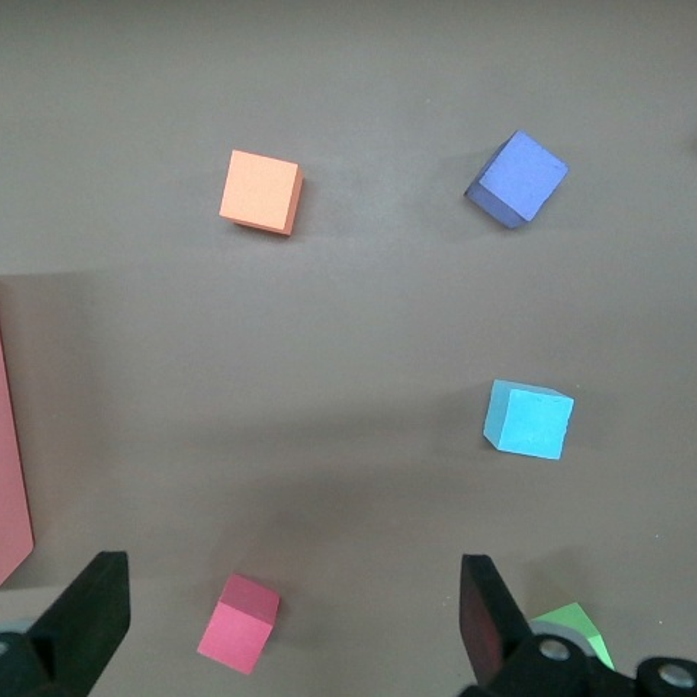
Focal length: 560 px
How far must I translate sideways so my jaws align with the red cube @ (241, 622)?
left 3.1 in
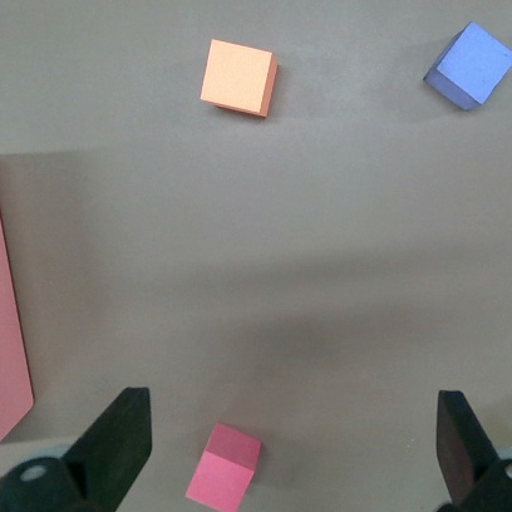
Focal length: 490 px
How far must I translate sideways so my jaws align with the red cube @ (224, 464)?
left 3.9 in
